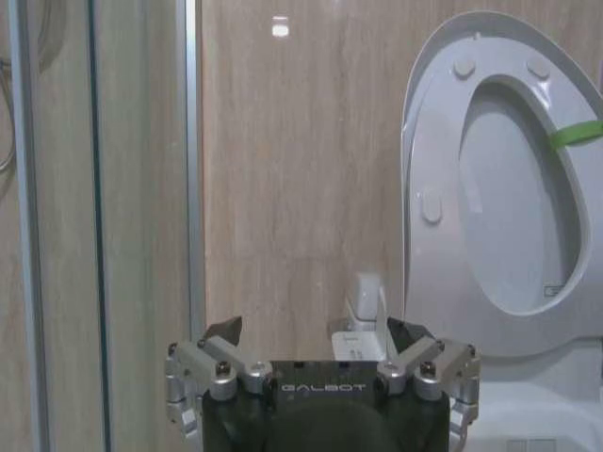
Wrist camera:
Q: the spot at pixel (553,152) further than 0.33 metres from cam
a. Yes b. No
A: a.
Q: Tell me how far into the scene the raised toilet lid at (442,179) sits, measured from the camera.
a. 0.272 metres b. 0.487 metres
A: b.
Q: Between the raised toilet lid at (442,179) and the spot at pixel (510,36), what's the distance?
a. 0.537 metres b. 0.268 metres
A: b.
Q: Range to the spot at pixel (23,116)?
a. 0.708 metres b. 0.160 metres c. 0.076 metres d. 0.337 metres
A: d.
